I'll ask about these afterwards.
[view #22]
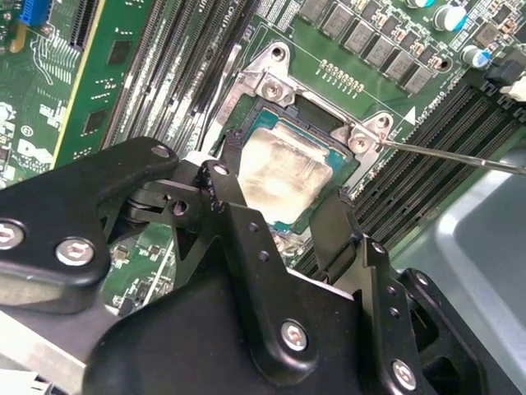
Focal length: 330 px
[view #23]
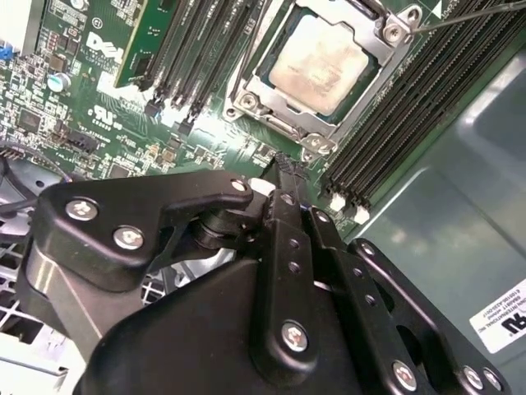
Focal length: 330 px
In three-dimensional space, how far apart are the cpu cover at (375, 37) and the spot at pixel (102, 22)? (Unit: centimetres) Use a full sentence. The vector from the cpu cover at (375, 37) to the spot at pixel (102, 22) has a length of 14.1 centimeters.
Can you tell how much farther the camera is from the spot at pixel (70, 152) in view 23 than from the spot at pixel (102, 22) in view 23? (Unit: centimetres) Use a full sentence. The spot at pixel (70, 152) in view 23 is more remote from the camera than the spot at pixel (102, 22) in view 23 by 3.9 centimeters.
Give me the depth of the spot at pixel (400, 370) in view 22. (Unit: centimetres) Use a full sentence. The spot at pixel (400, 370) in view 22 sits 6.7 centimeters from the camera.
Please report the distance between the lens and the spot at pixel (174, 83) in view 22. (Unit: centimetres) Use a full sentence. In camera coordinates, the spot at pixel (174, 83) in view 22 has a depth of 13.6 centimeters.
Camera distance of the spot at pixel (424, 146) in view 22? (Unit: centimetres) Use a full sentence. The camera is separated from the spot at pixel (424, 146) in view 22 by 15.2 centimeters.
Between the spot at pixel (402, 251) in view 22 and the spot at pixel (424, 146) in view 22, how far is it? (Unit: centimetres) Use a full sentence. A straight line from the spot at pixel (424, 146) in view 22 to the spot at pixel (402, 251) in view 22 would be 6.5 centimeters long.
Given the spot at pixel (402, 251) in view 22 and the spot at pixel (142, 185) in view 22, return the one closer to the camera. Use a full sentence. Out of the spot at pixel (402, 251) in view 22 and the spot at pixel (142, 185) in view 22, closest to the camera is the spot at pixel (142, 185) in view 22.
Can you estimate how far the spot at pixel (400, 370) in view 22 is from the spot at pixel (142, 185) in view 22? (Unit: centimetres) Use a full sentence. A string stretched from the spot at pixel (142, 185) in view 22 to the spot at pixel (400, 370) in view 22 would measure 7.8 centimeters.
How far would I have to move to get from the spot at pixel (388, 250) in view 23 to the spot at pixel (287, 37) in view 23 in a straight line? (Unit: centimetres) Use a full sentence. The distance separating the spot at pixel (388, 250) in view 23 and the spot at pixel (287, 37) in view 23 is roughly 13.8 centimeters.
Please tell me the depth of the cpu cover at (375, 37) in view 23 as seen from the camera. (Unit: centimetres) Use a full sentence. The z-distance from the camera to the cpu cover at (375, 37) in view 23 is 16.7 centimeters.
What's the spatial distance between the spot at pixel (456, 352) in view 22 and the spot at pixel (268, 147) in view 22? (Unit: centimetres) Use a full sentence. As the crow flies, the spot at pixel (456, 352) in view 22 to the spot at pixel (268, 147) in view 22 is 10.0 centimeters.
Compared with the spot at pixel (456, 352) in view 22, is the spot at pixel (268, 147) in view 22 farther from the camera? Yes.
